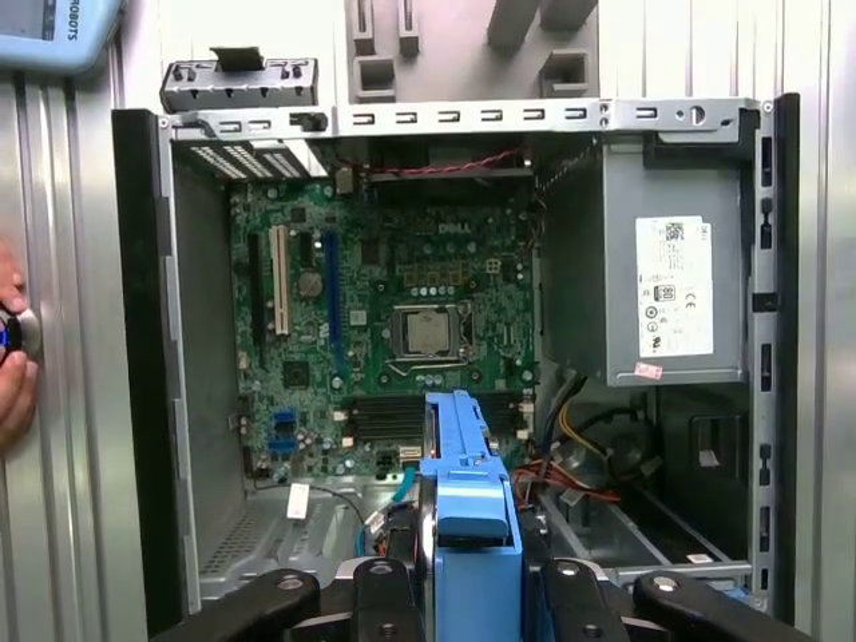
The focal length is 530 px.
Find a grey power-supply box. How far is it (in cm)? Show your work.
Pixel: (644, 254)
Edges: (644, 166), (644, 384)
Span in pixels = 384 - 166 = 218 px
Physical span ≈ 12.1 cm
Depth = focal length · physical span / span in pixels = 530 · 12.1 / 218 = 29.4 cm
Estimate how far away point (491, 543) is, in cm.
13.3
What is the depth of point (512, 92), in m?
0.437
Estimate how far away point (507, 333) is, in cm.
43.7
